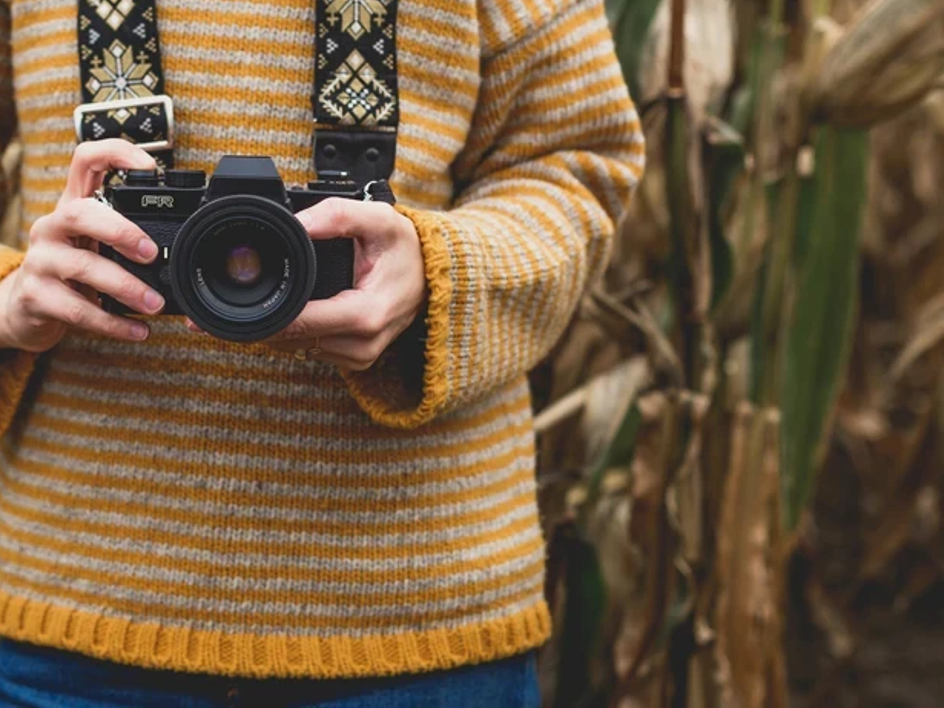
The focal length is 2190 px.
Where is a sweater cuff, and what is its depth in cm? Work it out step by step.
Location: (412, 355)
Edge pixels: (395, 427), (439, 214)
Span in pixels = √((439 - 395)² + (427 - 214)²) = 217 px
Physical span ≈ 10.9 cm
Distance = focal length · physical span / span in pixels = 2190 · 10.9 / 217 = 110.0 cm
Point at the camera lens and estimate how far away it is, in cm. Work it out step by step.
Location: (243, 267)
Edge pixels: (220, 337), (264, 198)
Span in pixels = √((264 - 220)² + (337 - 198)²) = 146 px
Physical span ≈ 6.7 cm
Distance = focal length · physical span / span in pixels = 2190 · 6.7 / 146 = 100.5 cm
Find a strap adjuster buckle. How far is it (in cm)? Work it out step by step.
Location: (129, 106)
Edge pixels: (71, 114), (175, 122)
Span in pixels = √((175 - 71)² + (122 - 114)²) = 104 px
Physical span ≈ 5.3 cm
Distance = focal length · physical span / span in pixels = 2190 · 5.3 / 104 = 111.6 cm
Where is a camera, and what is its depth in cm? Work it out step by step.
Location: (235, 244)
Edge pixels: (100, 248), (352, 257)
Span in pixels = √((352 - 100)² + (257 - 248)²) = 252 px
Physical span ≈ 11.7 cm
Distance = focal length · physical span / span in pixels = 2190 · 11.7 / 252 = 101.7 cm
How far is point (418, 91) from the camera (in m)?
1.141
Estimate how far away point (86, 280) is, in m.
1.034
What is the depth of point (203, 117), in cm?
112.4
